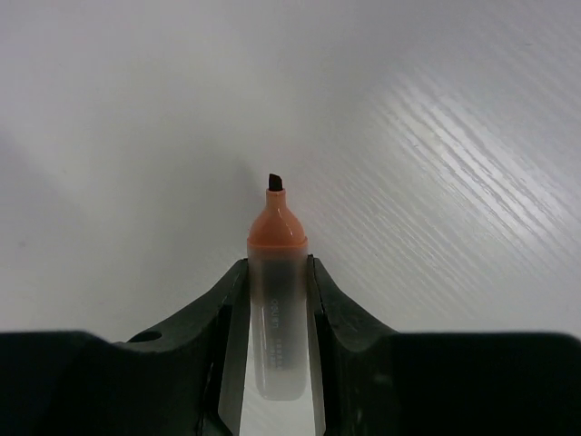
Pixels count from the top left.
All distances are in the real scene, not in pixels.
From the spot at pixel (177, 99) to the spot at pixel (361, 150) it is 90 millimetres.
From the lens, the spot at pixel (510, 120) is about 153 millimetres away.
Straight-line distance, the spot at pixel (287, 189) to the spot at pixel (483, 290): 104 millimetres.
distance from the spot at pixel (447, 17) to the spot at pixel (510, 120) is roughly 51 millimetres
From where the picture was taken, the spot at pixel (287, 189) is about 171 millimetres away.
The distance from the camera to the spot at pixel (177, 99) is 169 millimetres.
